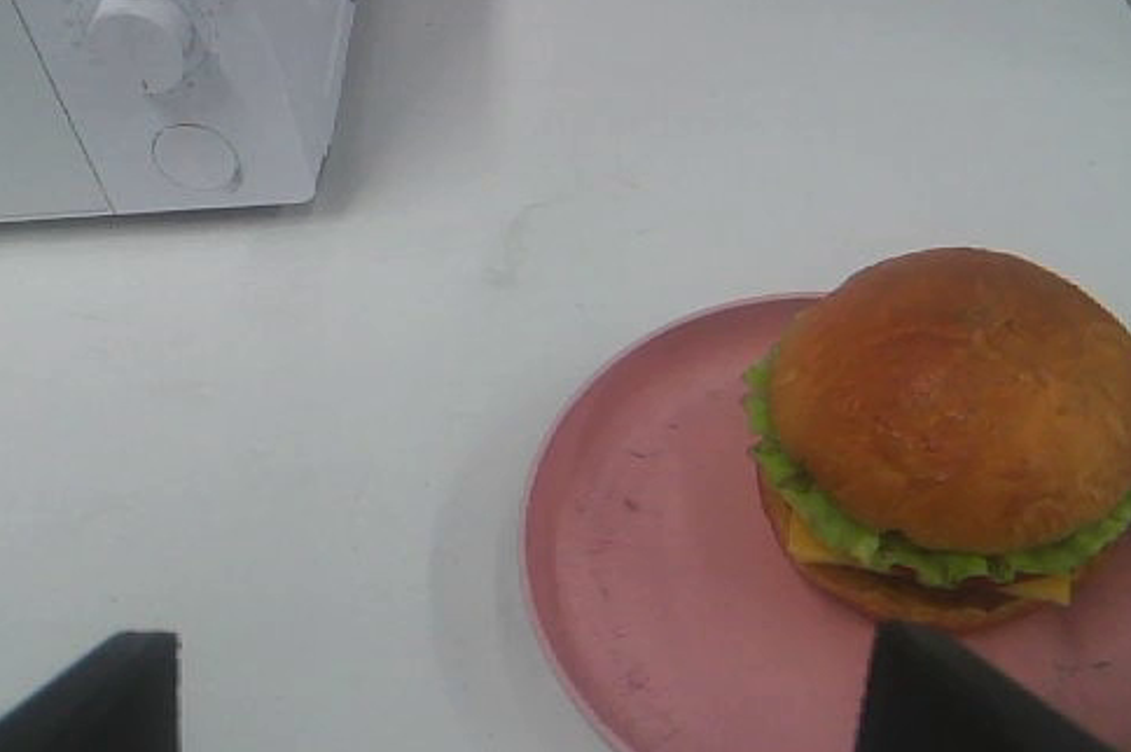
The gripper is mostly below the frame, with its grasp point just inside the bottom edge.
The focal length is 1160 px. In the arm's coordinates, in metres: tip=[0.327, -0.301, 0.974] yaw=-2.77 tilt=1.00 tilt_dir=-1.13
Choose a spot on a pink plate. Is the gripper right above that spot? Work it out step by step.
Pink plate: at (648, 596)
Going straight down, the gripper lands: below the picture
Offset right in the picture ≈ 0.026 m
Offset up in the picture ≈ 0.134 m
Picture right, in the arm's axes = (cos(yaw), sin(yaw)) = (cos(-2.77), sin(-2.77)) = (-0.932, -0.363)
Picture up, in the arm's axes = (-sin(yaw), cos(yaw)) = (0.363, -0.932)
Move = offset right * picture right + offset up * picture up = 0.026 * (-0.932, -0.363) + 0.134 * (0.363, -0.932) = (0.024, -0.134) m
Goal = tip + move = (0.327, -0.301) + (0.024, -0.134) = (0.351, -0.435) m
Distance to move = sqrt(0.024^2 + (-0.134)^2) = 0.136 m
Lined up (within 0.02 m)? 0.136 >= 0.02, so no
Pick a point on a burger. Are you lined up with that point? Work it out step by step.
Burger: at (952, 430)
Going straight down, the gripper lands: below the picture
Offset right in the picture ≈ 0.106 m
Offset up in the picture ≈ 0.135 m
Picture right, in the arm's axes = (cos(yaw), sin(yaw)) = (cos(-2.77), sin(-2.77)) = (-0.932, -0.363)
Picture up, in the arm's axes = (-sin(yaw), cos(yaw)) = (0.363, -0.932)
Move = offset right * picture right + offset up * picture up = 0.106 * (-0.932, -0.363) + 0.135 * (0.363, -0.932) = (-0.050, -0.164) m
Goal = tip + move = (0.327, -0.301) + (-0.050, -0.164) = (0.277, -0.465) m
Distance to move = sqrt((-0.050)^2 + (-0.164)^2) = 0.171 m
Lined up (within 0.02 m)? 0.171 >= 0.02, so no
